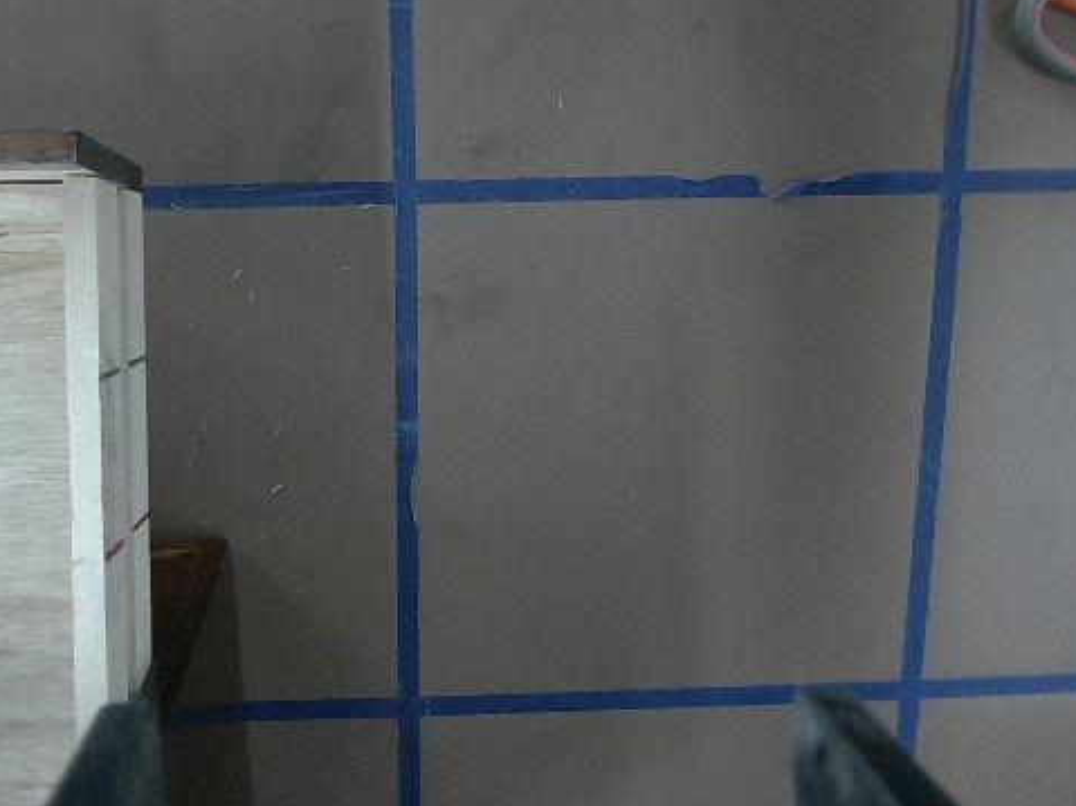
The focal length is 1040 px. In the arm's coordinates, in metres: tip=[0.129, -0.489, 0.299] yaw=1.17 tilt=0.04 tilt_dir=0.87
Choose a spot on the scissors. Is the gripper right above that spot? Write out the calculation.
Scissors: at (1047, 59)
Going straight down, the gripper lands at: (400, 397)
Offset right in the image ~ 0.279 m
Offset up in the image ~ 0.140 m
Image right, in the arm's axes = (cos(yaw), sin(yaw)) = (cos(1.17), sin(1.17)) = (0.390, 0.921)
Image up, in the arm's axes = (-sin(yaw), cos(yaw)) = (-0.921, 0.390)
Move = offset right * image right + offset up * image up = 0.279 * (0.390, 0.921) + 0.140 * (-0.921, 0.390) = (-0.020, 0.312) m
New position = tip + move = (0.129, -0.489) + (-0.020, 0.312) = (0.109, -0.177) m
Length of the move = sqrt((-0.020)**2 + 0.312**2) = 0.313 m
Lined up (within 0.02 m)? 0.313 >= 0.02, so no
